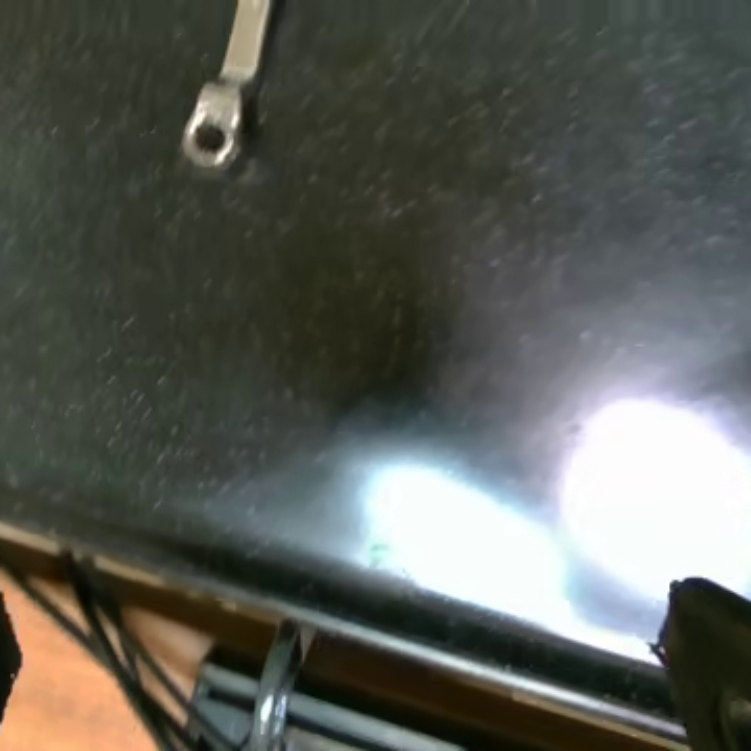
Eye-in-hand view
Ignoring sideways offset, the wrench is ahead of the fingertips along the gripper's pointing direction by 0.180 metres.
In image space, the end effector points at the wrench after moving up.
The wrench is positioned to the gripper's left.
